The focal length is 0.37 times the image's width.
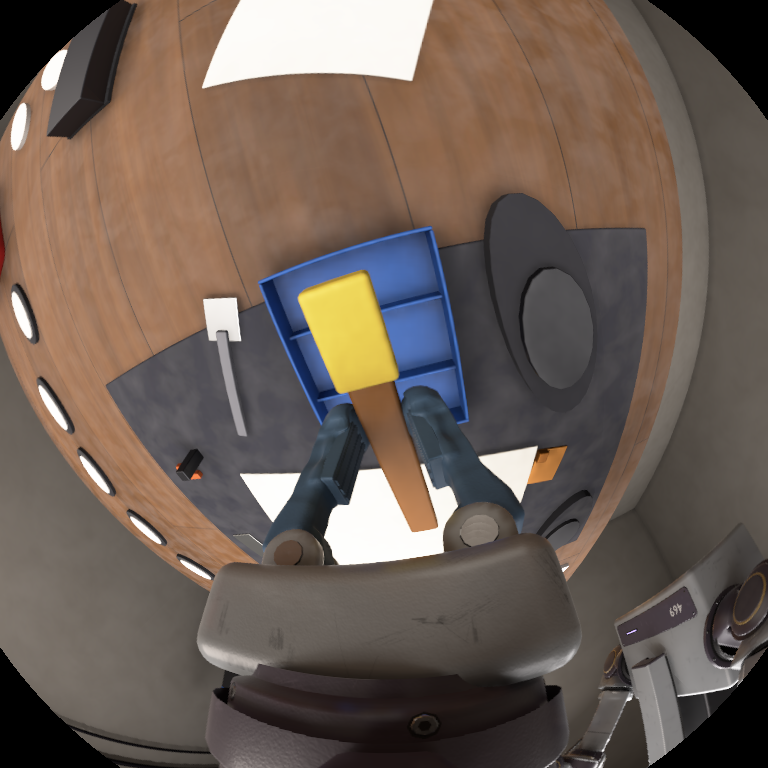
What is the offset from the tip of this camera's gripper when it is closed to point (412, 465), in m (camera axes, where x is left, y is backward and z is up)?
(-0.013, -0.004, -0.024)

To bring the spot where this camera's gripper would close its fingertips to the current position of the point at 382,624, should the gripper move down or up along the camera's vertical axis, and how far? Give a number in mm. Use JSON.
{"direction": "down", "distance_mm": 23}

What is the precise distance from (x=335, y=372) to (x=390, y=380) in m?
0.020

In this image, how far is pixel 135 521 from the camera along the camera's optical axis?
18.28 inches

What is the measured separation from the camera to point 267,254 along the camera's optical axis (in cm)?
21.3

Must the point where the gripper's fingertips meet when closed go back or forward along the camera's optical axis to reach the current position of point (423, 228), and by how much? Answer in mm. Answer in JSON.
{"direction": "forward", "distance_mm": 56}

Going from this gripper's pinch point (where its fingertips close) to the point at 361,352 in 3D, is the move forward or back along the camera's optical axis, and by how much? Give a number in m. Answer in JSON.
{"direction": "back", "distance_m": 0.028}

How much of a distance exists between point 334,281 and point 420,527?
148 mm

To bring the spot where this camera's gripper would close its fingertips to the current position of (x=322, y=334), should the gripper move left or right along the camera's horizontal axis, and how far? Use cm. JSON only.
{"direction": "left", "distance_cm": 2.1}

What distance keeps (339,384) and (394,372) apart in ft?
0.066

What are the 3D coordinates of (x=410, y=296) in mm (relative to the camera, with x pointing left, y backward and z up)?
(-22, -228, 74)

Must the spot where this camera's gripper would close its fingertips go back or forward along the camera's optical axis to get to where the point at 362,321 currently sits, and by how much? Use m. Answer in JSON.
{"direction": "back", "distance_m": 0.034}

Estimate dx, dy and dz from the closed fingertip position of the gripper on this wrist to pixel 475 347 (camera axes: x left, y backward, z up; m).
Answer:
(-0.086, -0.132, 0.049)

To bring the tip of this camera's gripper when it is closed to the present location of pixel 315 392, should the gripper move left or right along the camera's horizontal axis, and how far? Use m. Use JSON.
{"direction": "left", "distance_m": 0.066}

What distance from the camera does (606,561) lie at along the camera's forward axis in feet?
5.290

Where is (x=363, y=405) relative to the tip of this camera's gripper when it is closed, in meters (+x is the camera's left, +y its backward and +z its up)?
(0.008, 0.014, 0.006)

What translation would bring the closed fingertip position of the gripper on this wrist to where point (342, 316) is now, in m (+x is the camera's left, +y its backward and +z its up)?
(0.014, 0.035, 0.036)

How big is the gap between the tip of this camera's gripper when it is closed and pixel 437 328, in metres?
0.144

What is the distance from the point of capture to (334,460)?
94mm

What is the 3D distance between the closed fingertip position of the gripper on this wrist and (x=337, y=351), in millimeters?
42
